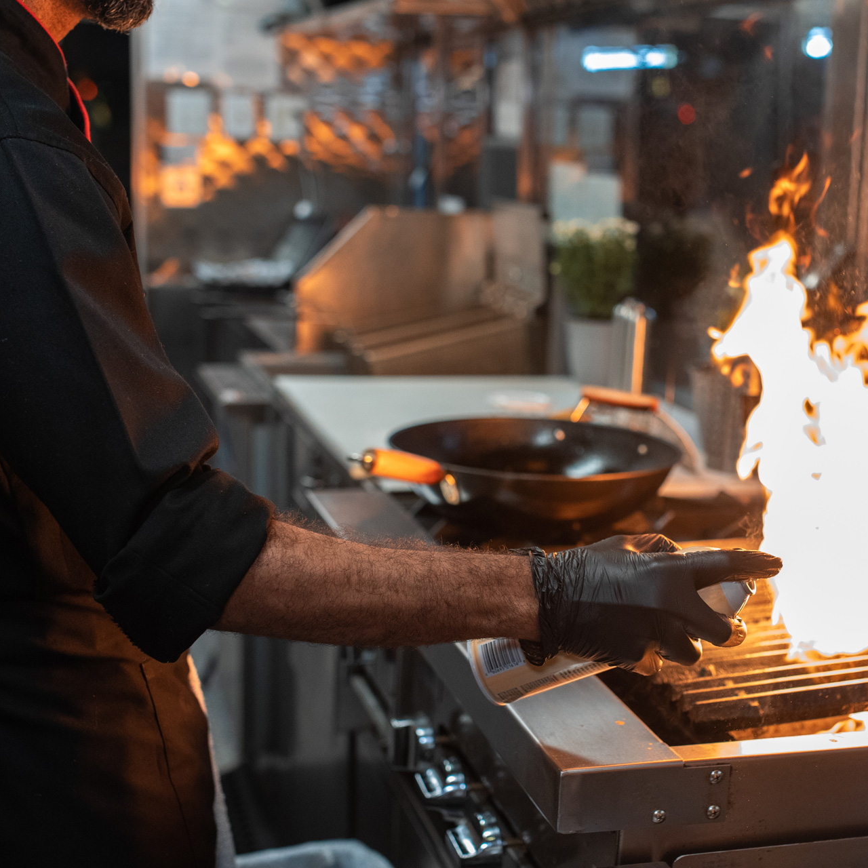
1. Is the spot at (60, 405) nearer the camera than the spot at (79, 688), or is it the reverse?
The spot at (60, 405) is closer to the camera.
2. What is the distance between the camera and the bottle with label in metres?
Roughly 1.302 m.
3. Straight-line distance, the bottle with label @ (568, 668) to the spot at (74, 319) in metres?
Roughly 0.468 m in a straight line.
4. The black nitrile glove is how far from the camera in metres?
Roughly 1.231 m from the viewpoint.
